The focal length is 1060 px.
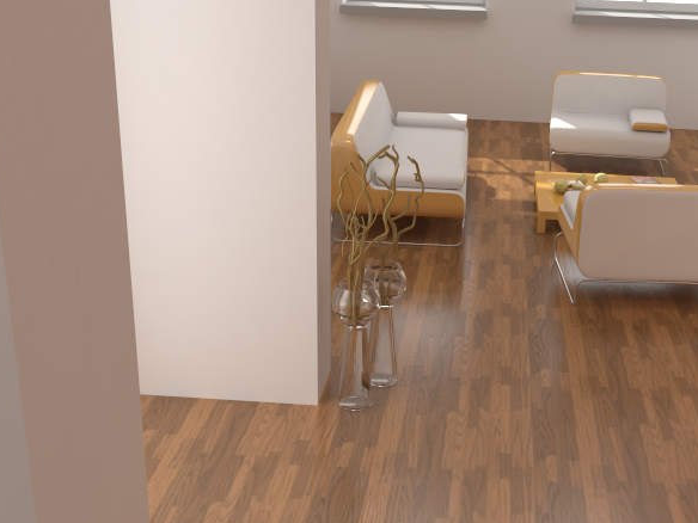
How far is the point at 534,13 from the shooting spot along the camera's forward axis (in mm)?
9590

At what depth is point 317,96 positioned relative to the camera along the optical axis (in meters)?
4.10

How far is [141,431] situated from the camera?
2.19 metres

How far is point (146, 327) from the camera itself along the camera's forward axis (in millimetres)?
4487

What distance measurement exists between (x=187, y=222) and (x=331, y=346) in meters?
1.10

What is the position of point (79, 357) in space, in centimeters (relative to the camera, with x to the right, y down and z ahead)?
(-46, 16, 184)

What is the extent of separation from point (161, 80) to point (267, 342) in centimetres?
113

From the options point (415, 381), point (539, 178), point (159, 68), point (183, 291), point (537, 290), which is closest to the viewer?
point (159, 68)

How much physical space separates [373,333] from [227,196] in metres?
0.90

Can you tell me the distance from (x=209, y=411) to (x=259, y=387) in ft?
0.76

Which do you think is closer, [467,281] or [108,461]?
[108,461]

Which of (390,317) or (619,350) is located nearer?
(390,317)

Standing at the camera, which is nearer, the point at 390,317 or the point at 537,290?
the point at 390,317

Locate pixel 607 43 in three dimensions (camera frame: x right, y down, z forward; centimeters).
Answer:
(235, -198, 958)

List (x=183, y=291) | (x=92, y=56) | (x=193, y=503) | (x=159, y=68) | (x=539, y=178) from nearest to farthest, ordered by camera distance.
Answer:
(x=92, y=56) → (x=193, y=503) → (x=159, y=68) → (x=183, y=291) → (x=539, y=178)

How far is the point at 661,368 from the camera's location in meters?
4.84

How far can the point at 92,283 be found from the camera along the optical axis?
6.19 ft

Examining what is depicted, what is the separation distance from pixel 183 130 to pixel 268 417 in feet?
3.97

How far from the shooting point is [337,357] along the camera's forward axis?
495cm

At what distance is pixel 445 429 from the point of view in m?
4.29

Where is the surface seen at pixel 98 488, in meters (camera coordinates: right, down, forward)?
(-0.46, 0.42, 1.96)

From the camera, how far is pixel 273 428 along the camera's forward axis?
14.1ft

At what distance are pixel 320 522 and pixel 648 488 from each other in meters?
1.23
